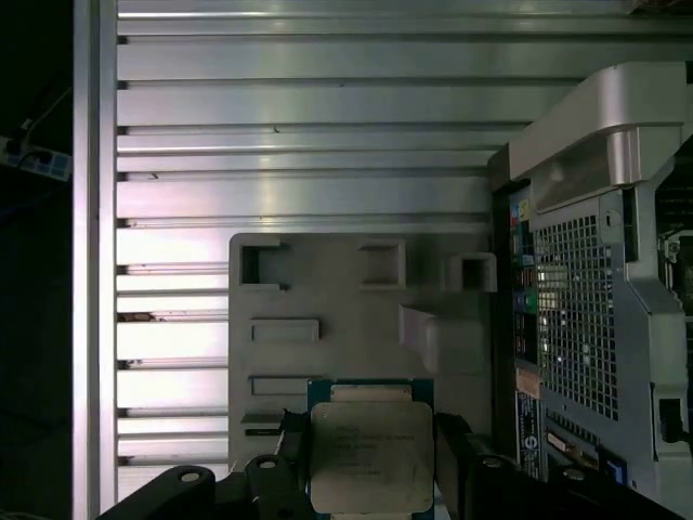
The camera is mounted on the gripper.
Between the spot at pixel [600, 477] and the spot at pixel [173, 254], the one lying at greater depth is the spot at pixel [173, 254].
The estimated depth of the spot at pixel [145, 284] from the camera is 0.361m.
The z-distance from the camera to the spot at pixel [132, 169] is 0.364m.
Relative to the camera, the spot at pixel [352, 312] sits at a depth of 0.356m.
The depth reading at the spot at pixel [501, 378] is 0.351m.
